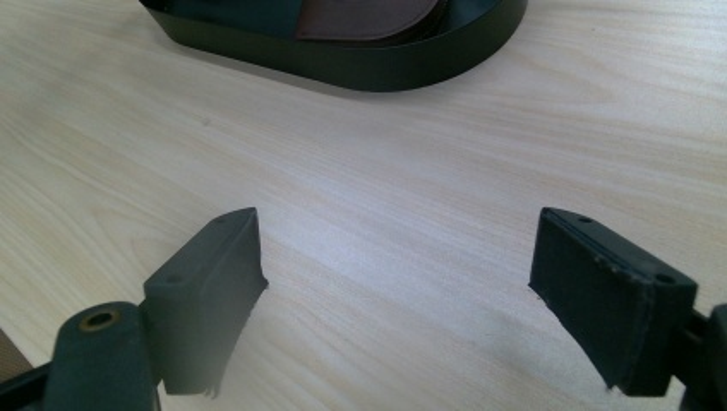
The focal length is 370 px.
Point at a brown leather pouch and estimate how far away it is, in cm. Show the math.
Position in the image: (354, 21)
Endpoints: (297, 23), (438, 23)
Span in the image = 438 - 297 = 141 px
True span ≈ 7.9 cm
Depth = focal length · true span / span in the image = 370 · 7.9 / 141 = 20.7 cm
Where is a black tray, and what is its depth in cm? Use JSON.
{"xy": [379, 72], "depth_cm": 19.6}
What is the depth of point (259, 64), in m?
0.243
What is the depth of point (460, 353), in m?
0.138
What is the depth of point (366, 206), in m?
0.177
